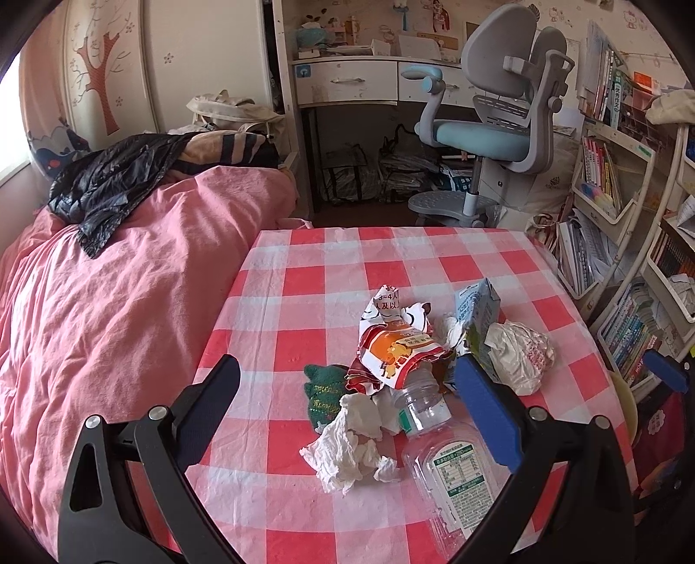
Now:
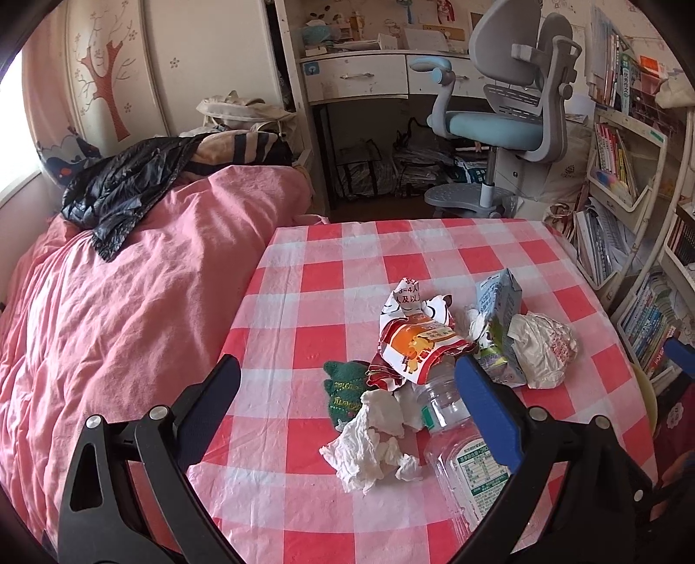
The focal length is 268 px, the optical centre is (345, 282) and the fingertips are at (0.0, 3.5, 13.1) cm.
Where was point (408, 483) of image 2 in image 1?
[386, 484]
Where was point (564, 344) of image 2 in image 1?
[540, 352]
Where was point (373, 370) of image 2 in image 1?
[352, 374]
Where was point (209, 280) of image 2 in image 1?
[192, 281]
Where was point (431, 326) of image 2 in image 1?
[409, 333]
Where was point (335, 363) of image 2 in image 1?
[315, 367]
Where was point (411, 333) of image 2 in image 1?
[389, 340]
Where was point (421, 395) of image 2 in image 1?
[398, 399]
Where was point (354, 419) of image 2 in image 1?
[333, 421]
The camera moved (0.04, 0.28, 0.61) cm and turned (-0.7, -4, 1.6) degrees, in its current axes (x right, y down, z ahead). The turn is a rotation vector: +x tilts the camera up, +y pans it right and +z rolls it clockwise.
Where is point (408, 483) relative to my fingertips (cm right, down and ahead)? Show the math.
Same point in image 1: (386, 484)
Lens distortion: too large to triangulate
Depth ≈ 16.5 cm
Right of the camera ≈ 5.0 cm
Down from the camera ≈ 16.0 cm
From the fingertips = (right, down, depth) - fingertips = (5.0, 16.0, 16.5) - (0.0, 3.5, 13.1) = (5.0, 12.5, 3.4) cm
Would closing now pinch that exact spot? no
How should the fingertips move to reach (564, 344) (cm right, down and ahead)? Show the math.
Same point in image 1: (540, 352)
Lens distortion: too large to triangulate
Depth ≈ 19.3 cm
Right of the camera ≈ 21.5 cm
Down from the camera ≈ 6.1 cm
From the fingertips = (right, down, depth) - fingertips = (21.5, 6.1, 19.3) - (0.0, 3.5, 13.1) = (21.5, 2.6, 6.2) cm
Would closing now pinch that exact spot? no
